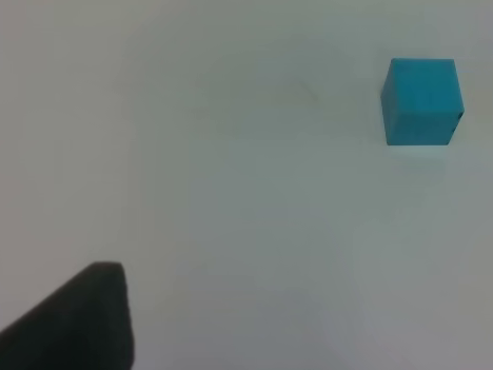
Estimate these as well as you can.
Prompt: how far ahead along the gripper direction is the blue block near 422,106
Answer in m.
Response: 0.226m

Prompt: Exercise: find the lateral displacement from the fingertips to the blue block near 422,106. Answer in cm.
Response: Right by 5.0cm

